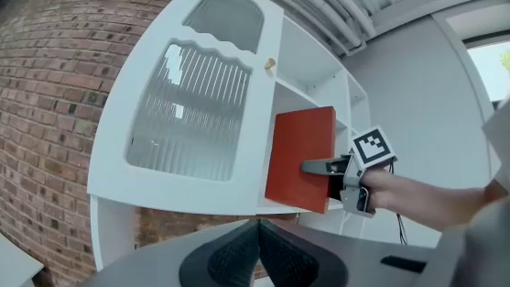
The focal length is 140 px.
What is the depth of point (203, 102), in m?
0.233
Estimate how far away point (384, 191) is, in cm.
20.5
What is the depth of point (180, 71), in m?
0.211
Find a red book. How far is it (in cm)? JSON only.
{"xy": [306, 133], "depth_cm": 34.0}
